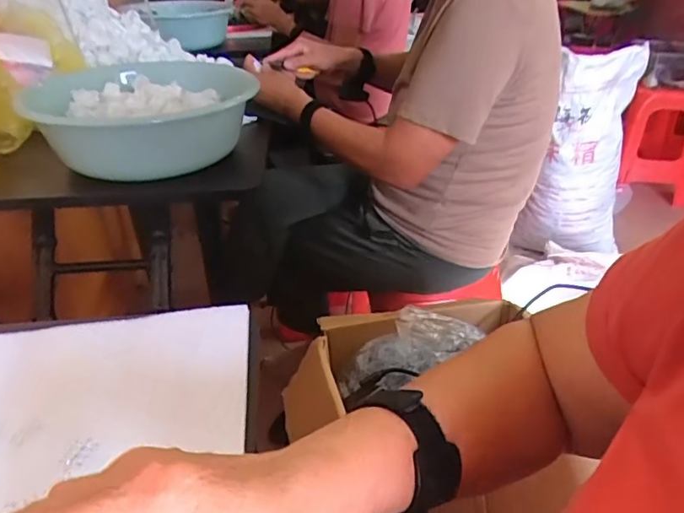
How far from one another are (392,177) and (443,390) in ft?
1.879

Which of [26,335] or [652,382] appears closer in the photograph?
[652,382]

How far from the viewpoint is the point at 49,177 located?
72.0cm

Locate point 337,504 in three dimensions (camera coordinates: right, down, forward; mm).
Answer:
(-2, 103, 223)

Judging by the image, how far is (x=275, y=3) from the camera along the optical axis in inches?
59.72

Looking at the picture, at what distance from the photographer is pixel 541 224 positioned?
185.3 cm

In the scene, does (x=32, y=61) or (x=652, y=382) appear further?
(x=32, y=61)

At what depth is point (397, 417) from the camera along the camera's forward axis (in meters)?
0.274

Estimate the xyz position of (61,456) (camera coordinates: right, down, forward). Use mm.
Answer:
(-165, 118, 323)

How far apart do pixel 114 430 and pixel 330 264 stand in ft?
2.421

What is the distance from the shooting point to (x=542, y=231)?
6.165ft

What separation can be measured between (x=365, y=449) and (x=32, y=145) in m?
0.712

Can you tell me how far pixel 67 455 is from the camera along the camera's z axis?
324mm

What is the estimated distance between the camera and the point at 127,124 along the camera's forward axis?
1.963ft

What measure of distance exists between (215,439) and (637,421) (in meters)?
0.237

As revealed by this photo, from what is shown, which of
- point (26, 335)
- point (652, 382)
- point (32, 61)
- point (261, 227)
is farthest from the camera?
point (261, 227)

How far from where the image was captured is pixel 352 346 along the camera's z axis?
27.70 inches

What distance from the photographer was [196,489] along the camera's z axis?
185 millimetres

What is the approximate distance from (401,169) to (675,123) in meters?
2.100

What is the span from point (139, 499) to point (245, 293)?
3.117 feet

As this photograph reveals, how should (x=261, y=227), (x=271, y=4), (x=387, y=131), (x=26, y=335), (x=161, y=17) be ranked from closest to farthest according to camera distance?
(x=26, y=335) < (x=387, y=131) < (x=261, y=227) < (x=161, y=17) < (x=271, y=4)

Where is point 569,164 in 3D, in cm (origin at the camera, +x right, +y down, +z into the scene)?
(72.7, -29.2, 170.0)

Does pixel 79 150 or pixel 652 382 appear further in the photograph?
pixel 79 150
